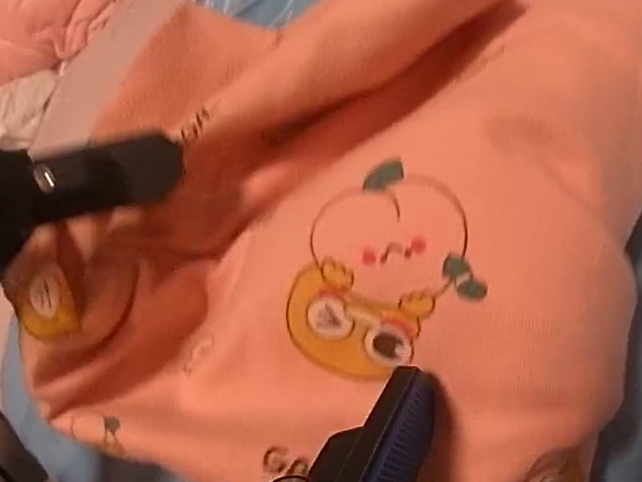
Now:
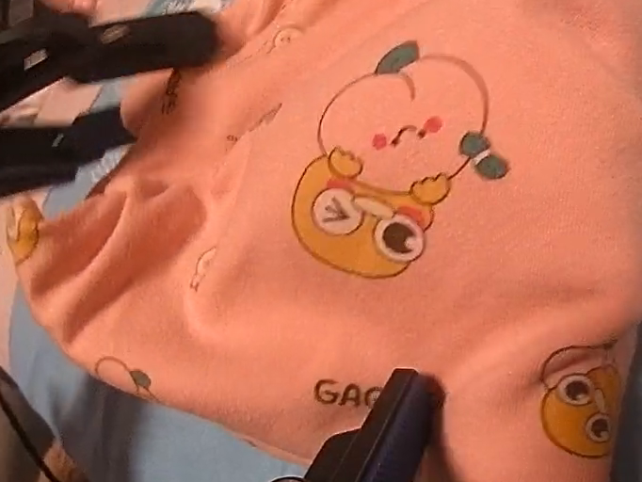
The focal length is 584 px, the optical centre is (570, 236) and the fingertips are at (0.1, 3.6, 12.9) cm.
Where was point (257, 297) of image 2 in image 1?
[251, 384]
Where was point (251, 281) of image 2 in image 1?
[245, 370]
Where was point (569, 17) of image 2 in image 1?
[542, 144]
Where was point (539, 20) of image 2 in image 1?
[515, 146]
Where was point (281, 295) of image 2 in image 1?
[275, 384]
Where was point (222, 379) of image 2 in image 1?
[216, 454]
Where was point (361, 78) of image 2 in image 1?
[349, 192]
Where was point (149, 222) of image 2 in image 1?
[148, 313]
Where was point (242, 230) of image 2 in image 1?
[237, 323]
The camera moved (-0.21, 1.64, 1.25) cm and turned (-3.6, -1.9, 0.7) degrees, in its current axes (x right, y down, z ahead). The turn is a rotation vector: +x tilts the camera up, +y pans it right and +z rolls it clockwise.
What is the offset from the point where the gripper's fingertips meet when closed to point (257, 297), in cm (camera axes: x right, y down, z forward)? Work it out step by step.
Same point in image 1: (251, 384)
Lens distortion: too large to triangulate
Estimated depth ≈ 11.2 cm
Right of the camera ≈ -6.7 cm
Down from the camera ≈ 1.3 cm
From the fingertips = (right, down, depth) − fingertips = (-6.7, 1.3, 11.2) − (0.1, 3.6, 12.9) = (-6.8, -2.3, -1.7) cm
Would the fingertips close on that exact spot? no
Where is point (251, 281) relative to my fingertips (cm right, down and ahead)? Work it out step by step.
Same point in image 1: (245, 370)
Lens distortion: too large to triangulate
Estimated depth ≈ 11.2 cm
Right of the camera ≈ -6.9 cm
Down from the camera ≈ 1.0 cm
From the fingertips = (right, down, depth) − fingertips = (-6.9, 1.0, 11.2) − (0.1, 3.6, 12.9) = (-7.0, -2.6, -1.7) cm
Would the fingertips close on that exact spot? no
